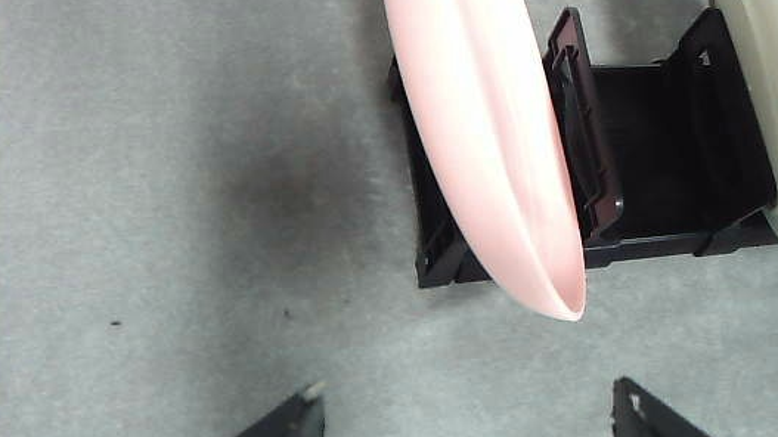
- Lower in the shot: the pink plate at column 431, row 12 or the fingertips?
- The fingertips.
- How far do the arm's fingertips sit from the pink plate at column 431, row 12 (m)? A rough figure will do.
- About 0.10 meters.
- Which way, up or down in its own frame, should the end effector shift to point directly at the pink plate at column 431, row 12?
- Up.
